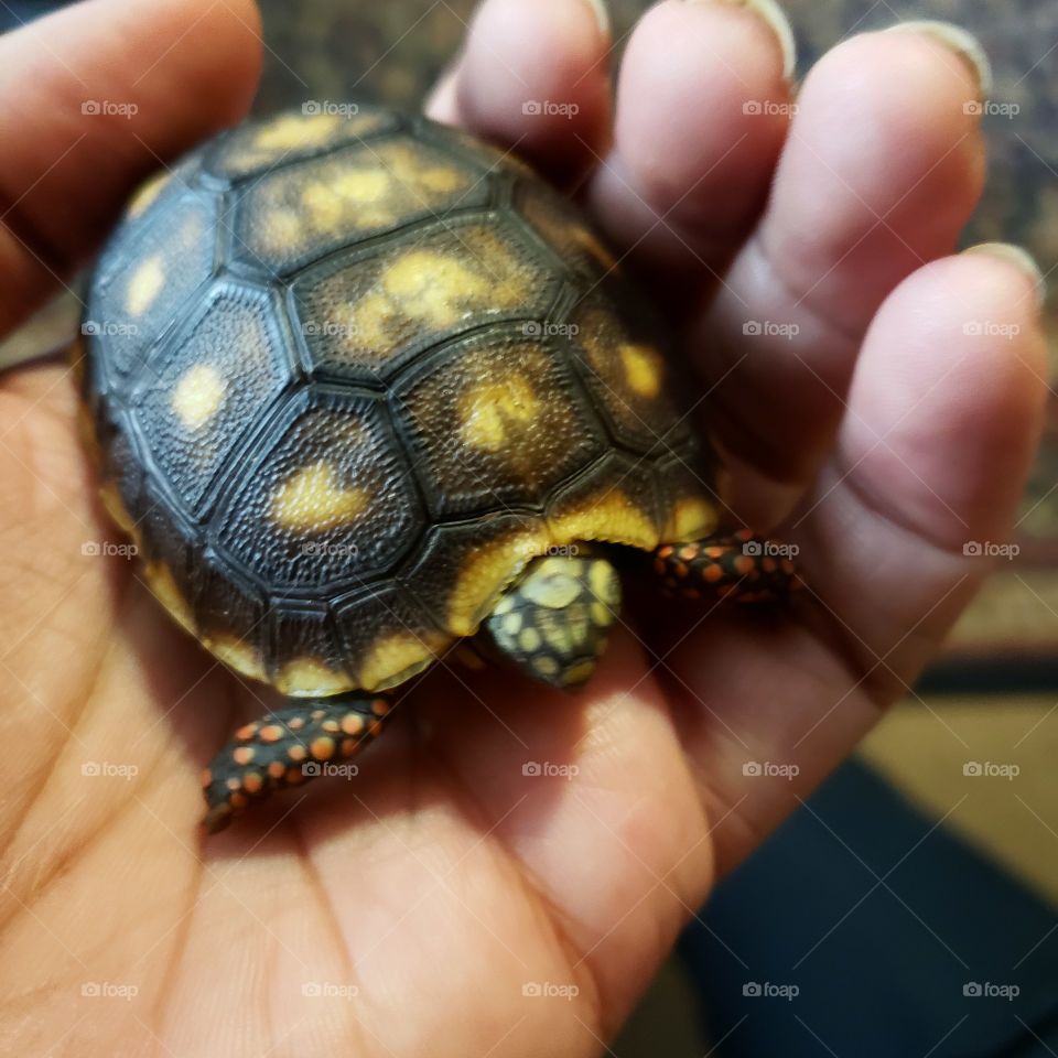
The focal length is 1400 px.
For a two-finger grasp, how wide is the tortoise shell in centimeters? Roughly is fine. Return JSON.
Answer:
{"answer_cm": 5}
